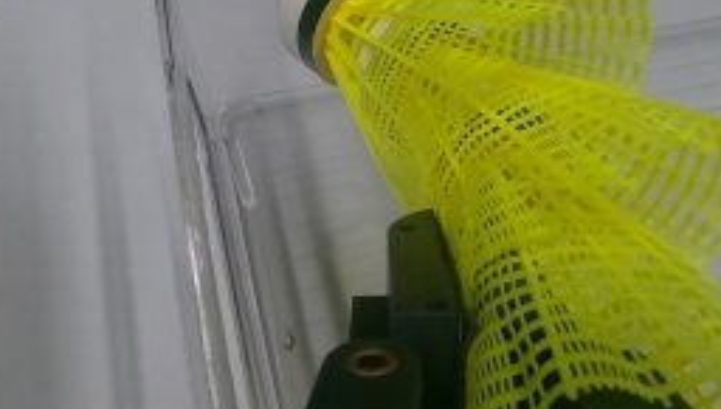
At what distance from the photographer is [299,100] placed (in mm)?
213

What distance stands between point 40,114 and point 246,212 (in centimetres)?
7.8

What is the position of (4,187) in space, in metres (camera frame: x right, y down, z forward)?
(-0.110, -0.005, 0.195)

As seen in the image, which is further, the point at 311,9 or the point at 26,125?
the point at 26,125

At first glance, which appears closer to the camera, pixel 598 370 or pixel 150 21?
pixel 598 370

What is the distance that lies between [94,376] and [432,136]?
0.120 m

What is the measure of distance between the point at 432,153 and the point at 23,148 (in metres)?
0.152

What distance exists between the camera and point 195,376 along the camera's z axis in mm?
171

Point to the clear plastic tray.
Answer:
(209,351)

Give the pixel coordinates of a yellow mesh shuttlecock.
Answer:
(561, 210)

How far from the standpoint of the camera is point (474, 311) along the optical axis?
83 millimetres

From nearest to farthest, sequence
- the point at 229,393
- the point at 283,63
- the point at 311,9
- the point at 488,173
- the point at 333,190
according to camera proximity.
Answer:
the point at 488,173 < the point at 311,9 < the point at 229,393 < the point at 333,190 < the point at 283,63

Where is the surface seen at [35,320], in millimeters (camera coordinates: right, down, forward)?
(-92, 33, 177)

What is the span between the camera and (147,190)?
0.645ft

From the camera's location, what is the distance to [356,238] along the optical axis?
0.191 meters

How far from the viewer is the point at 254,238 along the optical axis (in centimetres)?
19.0

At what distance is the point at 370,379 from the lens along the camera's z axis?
6.7cm

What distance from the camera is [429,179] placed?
0.358ft

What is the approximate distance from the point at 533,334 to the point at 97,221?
0.155m
